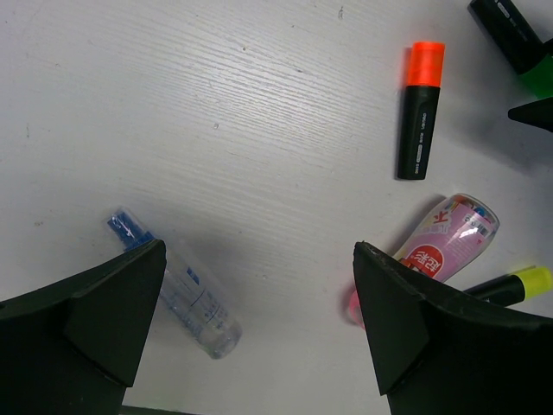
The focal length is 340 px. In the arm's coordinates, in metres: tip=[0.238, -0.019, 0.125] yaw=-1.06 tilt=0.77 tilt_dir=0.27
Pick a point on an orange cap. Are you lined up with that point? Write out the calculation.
Orange cap: at (427, 54)
Going straight down, the gripper lands at: (230, 210)
Gap right in the image ≈ 0.147 m
Gap up in the image ≈ 0.118 m
Image right, in the arm's axes = (cos(yaw), sin(yaw)) = (cos(-1.06), sin(-1.06)) = (0.489, -0.872)
Image up, in the arm's axes = (-sin(yaw), cos(yaw)) = (0.872, 0.489)
Move = gap right · image right + gap up · image up = 0.147 · (0.489, -0.872) + 0.118 · (0.872, 0.489) = (0.175, -0.070) m
Target = tip + move = (0.238, -0.019) + (0.175, -0.070) = (0.413, -0.089) m
Distance to move = √(0.175² + (-0.070)²) = 0.188 m
Lined up (within 0.02 m)? 0.188 ≥ 0.02, so no
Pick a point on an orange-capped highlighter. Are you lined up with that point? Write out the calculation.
Orange-capped highlighter: at (421, 95)
Going straight down, the gripper lands at: (230, 210)
Gap right in the image ≈ 0.146 m
Gap up in the image ≈ 0.088 m
Image right, in the arm's axes = (cos(yaw), sin(yaw)) = (cos(-1.06), sin(-1.06)) = (0.489, -0.872)
Image up, in the arm's axes = (-sin(yaw), cos(yaw)) = (0.872, 0.489)
Move = gap right · image right + gap up · image up = 0.146 · (0.489, -0.872) + 0.088 · (0.872, 0.489) = (0.148, -0.084) m
Target = tip + move = (0.238, -0.019) + (0.148, -0.084) = (0.386, -0.103) m
Distance to move = √(0.148² + (-0.084)²) = 0.170 m
Lined up (within 0.02 m)? 0.170 ≥ 0.02, so no
